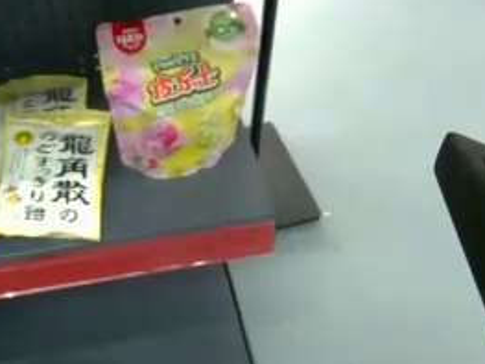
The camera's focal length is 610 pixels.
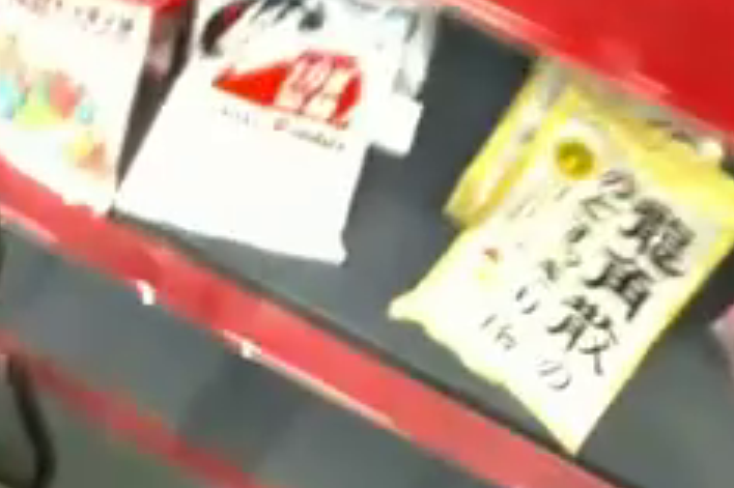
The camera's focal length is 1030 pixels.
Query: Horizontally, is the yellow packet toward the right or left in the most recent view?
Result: Right
